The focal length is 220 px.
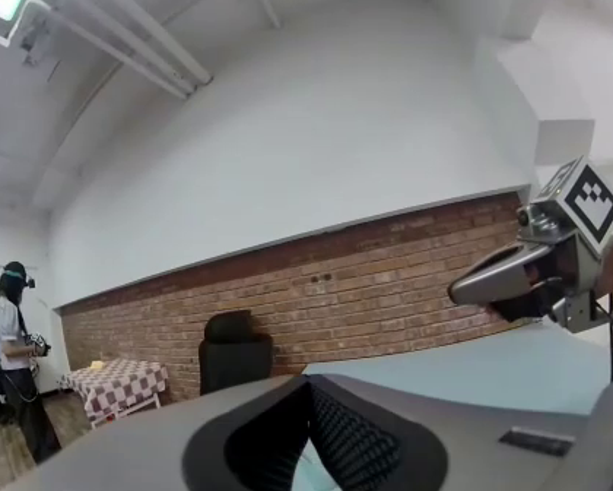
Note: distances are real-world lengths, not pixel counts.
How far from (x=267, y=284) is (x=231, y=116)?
3.364ft

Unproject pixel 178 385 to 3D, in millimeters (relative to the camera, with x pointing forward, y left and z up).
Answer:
(1260, 927, -998)

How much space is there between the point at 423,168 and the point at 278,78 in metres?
0.963

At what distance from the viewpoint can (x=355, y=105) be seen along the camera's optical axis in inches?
38.95

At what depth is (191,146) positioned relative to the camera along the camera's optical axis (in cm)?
127.4

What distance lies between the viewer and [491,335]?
31.50 inches

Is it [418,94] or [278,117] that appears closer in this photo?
[418,94]

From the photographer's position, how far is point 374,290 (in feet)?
3.286

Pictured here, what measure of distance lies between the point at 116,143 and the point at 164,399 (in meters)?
2.355

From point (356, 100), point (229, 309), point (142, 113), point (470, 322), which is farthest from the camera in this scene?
point (142, 113)

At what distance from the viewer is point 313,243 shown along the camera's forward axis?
111.9 centimetres

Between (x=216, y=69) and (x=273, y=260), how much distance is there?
1446 mm

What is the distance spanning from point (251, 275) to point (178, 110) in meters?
1.351

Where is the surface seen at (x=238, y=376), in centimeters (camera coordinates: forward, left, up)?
(96.7, 34.3, -66.0)

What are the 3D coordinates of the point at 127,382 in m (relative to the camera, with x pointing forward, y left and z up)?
(0.995, 1.143, -0.849)

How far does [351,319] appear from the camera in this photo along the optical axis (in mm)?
1013

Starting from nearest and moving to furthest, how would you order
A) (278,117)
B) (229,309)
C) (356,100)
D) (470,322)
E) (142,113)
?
(470,322)
(356,100)
(278,117)
(229,309)
(142,113)

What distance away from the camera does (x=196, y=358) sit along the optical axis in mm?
1241

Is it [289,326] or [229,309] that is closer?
[289,326]

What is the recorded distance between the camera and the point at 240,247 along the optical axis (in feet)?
3.561

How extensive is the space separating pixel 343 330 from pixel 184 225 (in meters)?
1.080

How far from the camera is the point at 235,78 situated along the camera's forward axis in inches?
48.89

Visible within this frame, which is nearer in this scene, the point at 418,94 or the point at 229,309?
the point at 418,94
